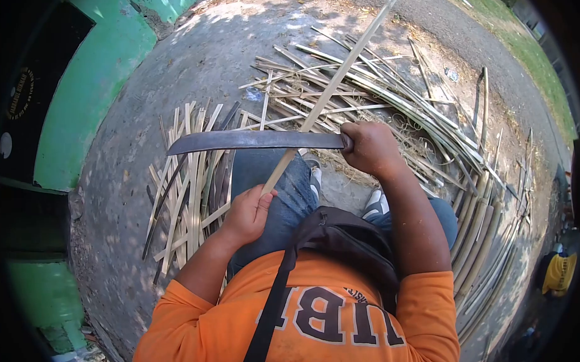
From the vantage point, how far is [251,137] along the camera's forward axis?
28.1 cm

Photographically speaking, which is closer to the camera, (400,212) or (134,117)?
(400,212)

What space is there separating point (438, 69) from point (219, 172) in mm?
1389

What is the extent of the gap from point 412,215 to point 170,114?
1115mm

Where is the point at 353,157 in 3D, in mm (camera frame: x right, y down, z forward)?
(110, -42, 321)

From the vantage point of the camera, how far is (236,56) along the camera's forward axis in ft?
2.973

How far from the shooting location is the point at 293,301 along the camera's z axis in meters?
0.243

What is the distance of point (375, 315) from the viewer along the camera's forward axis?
21.6 cm

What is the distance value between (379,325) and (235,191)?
1.162ft

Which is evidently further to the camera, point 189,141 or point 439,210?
point 439,210

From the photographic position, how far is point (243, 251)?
402 mm

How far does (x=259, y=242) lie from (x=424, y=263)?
0.327 m

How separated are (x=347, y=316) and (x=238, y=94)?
0.940 meters

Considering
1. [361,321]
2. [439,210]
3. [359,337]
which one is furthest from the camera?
[439,210]

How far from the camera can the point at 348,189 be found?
29.55 inches

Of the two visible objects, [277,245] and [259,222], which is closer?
[259,222]

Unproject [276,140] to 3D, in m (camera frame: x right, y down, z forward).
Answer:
(-0.021, -0.061, 0.288)

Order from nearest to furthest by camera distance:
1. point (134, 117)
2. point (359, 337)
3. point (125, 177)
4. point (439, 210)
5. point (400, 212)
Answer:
point (359, 337) → point (400, 212) → point (439, 210) → point (125, 177) → point (134, 117)

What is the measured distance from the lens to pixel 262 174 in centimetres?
37.2

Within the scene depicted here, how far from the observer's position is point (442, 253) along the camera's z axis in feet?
0.766

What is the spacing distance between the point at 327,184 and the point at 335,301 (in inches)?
21.58

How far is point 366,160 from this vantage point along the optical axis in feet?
1.005

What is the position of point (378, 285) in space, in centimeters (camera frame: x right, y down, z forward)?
(17.3, 20.4, 30.7)
